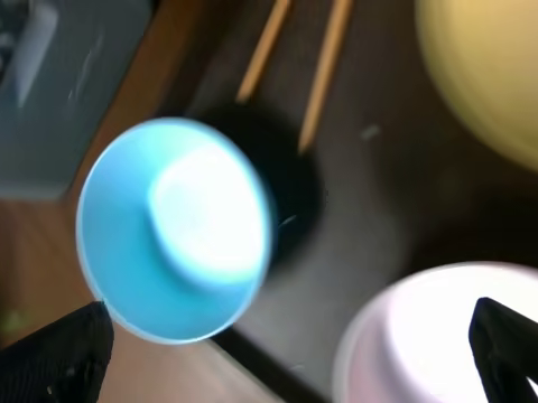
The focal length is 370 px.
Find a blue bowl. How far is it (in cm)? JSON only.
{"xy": [176, 228], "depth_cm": 24.4}
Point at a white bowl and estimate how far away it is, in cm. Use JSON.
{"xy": [444, 335], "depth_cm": 19.1}
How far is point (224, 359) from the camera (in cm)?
24.1
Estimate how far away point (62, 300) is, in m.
0.28
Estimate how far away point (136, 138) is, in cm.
19.8
